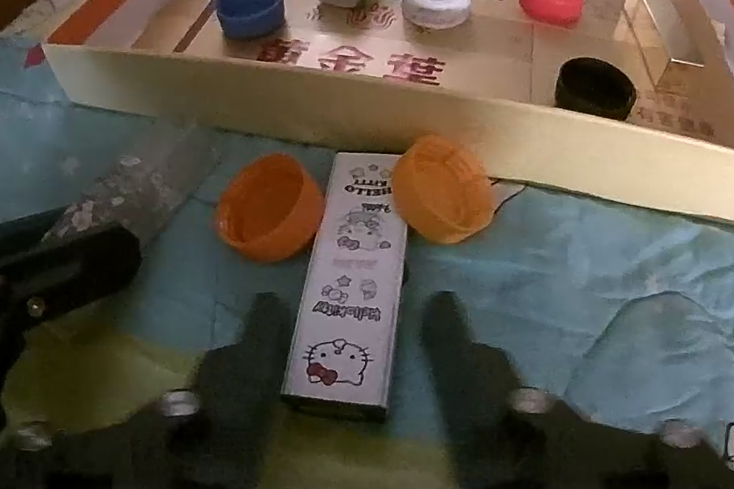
Q: How wide is the Hello Kitty case, for grasping purposes? Report lengths in mm.
A: 23 mm
Q: camera to the Hello Kitty case distance pls
Report lengths in mm.
A: 113 mm
